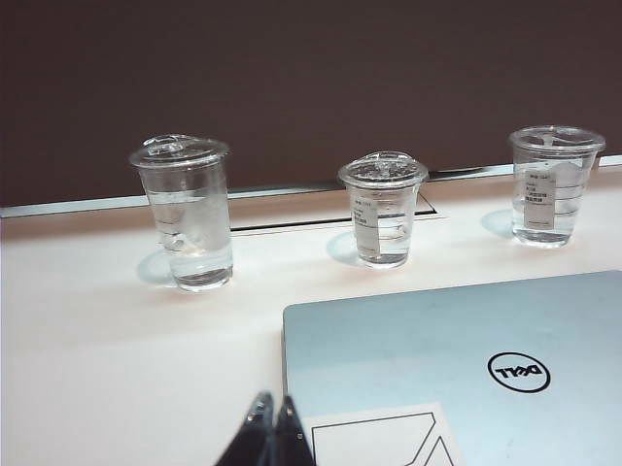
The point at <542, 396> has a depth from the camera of 294 millimeters.
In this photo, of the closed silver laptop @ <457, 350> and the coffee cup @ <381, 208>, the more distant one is the coffee cup.
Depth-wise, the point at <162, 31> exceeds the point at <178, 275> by 141 millimeters.
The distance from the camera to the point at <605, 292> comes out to 393 millimeters.
